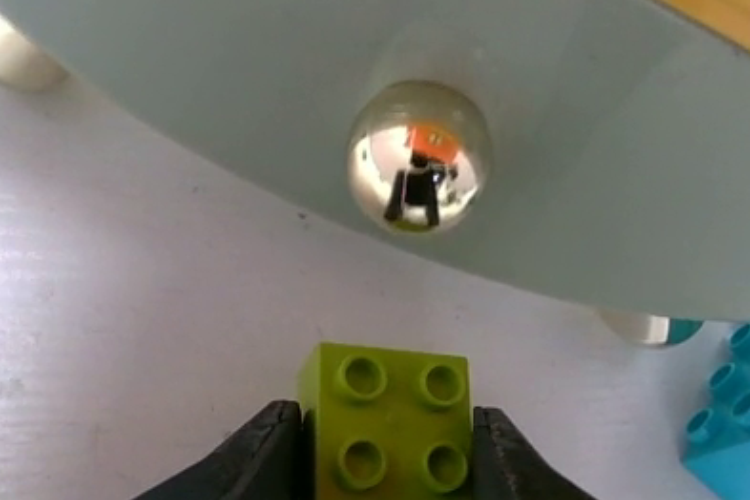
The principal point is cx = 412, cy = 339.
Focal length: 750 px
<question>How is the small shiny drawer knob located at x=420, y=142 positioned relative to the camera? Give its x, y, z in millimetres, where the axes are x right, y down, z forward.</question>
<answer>[1, -29, 110]</answer>
